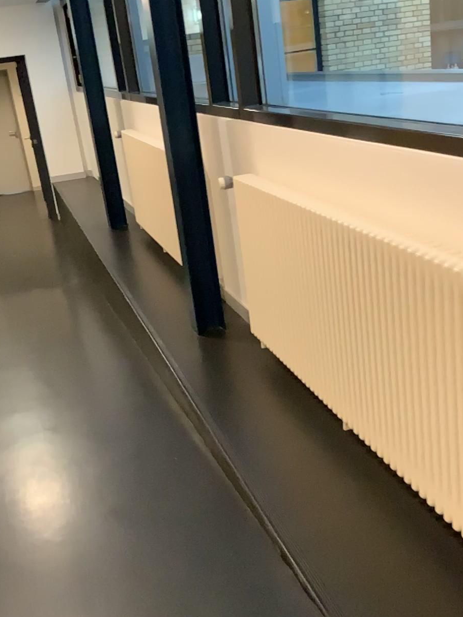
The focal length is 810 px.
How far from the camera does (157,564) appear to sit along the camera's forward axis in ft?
7.96

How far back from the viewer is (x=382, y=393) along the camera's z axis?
2439mm

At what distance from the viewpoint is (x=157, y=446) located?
3350mm

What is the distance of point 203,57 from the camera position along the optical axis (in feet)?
13.8

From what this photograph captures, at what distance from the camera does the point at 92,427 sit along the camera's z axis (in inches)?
144

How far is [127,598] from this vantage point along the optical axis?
2.27 metres

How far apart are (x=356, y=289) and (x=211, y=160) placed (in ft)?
6.65

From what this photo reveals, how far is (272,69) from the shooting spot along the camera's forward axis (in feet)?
12.3

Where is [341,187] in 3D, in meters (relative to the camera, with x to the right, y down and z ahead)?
(0.36, -0.40, 2.70)

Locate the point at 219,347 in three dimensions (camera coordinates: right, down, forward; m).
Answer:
(-0.06, 0.19, 4.02)

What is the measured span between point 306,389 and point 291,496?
0.78 metres

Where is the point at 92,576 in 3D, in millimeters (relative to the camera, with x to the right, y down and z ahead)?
(-416, 804, 2411)

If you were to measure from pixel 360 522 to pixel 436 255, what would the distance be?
2.86ft

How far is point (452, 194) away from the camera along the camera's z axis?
6.72ft

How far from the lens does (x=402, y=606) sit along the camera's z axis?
202 cm
